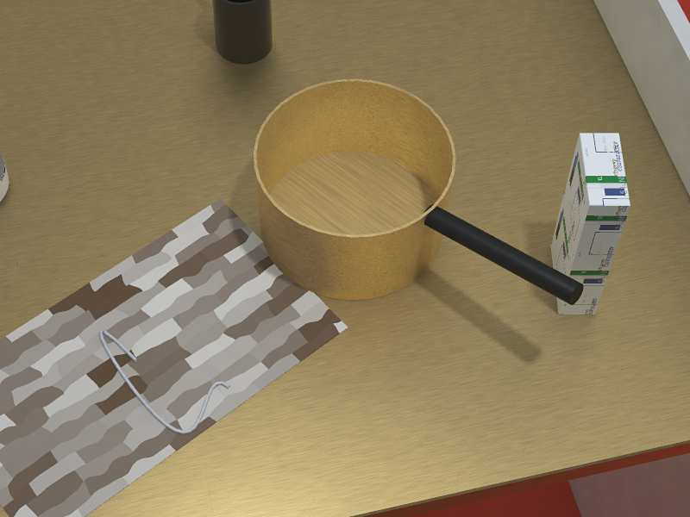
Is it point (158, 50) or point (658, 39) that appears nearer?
point (658, 39)

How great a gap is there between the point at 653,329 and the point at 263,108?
49.4cm

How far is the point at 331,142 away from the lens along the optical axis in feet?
4.753

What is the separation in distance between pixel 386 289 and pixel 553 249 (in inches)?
7.14

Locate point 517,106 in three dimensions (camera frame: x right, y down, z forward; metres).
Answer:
(0.196, -0.172, 1.513)

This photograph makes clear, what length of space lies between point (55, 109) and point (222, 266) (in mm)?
288

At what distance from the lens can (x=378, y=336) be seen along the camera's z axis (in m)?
1.338

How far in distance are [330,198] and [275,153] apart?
7.9 centimetres

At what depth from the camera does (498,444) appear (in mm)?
1274

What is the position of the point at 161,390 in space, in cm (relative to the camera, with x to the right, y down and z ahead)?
(-17.8, 12.9, 129.8)

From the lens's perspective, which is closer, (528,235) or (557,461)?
(557,461)

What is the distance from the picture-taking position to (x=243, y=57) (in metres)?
1.532

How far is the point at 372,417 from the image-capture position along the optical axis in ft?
4.223

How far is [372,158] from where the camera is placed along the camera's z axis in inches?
57.49

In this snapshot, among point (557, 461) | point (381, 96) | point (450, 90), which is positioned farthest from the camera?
point (450, 90)

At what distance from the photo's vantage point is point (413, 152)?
1426mm

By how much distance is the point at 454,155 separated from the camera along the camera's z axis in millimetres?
1322
